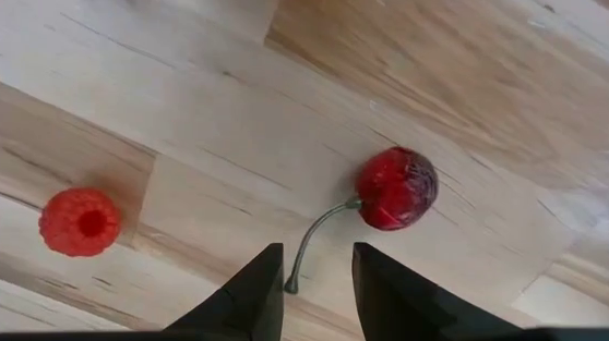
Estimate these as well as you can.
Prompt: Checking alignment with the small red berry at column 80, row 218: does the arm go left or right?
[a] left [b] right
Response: a

